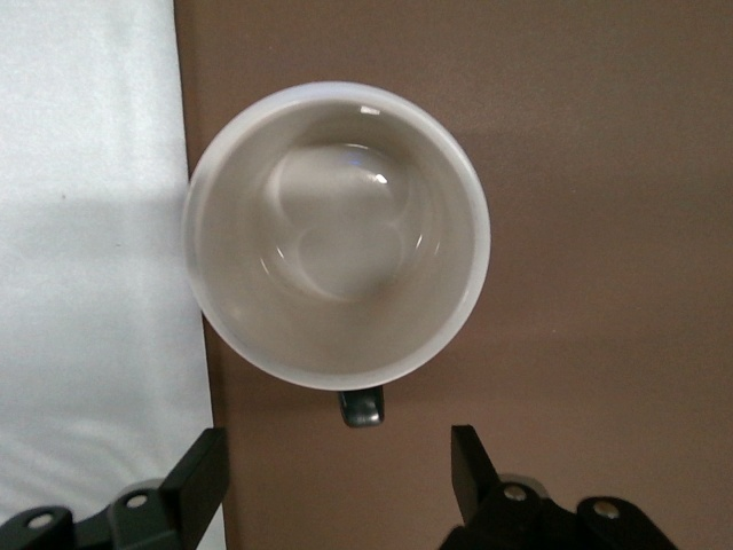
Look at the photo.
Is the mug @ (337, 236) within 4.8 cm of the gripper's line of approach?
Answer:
No
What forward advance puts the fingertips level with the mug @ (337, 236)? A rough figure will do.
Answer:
Approximately 7 cm
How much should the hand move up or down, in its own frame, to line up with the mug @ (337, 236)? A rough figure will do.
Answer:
Up by 7 cm
